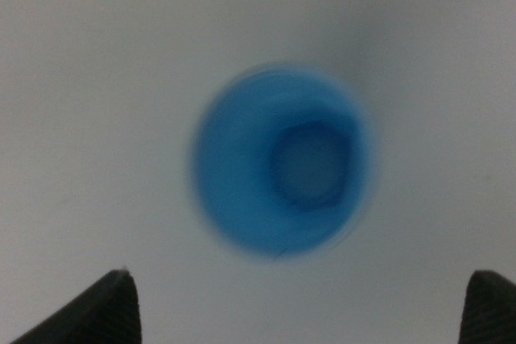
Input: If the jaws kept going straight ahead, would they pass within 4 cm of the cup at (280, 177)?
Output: Yes.
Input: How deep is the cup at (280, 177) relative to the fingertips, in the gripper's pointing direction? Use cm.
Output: Approx. 13.8 cm.
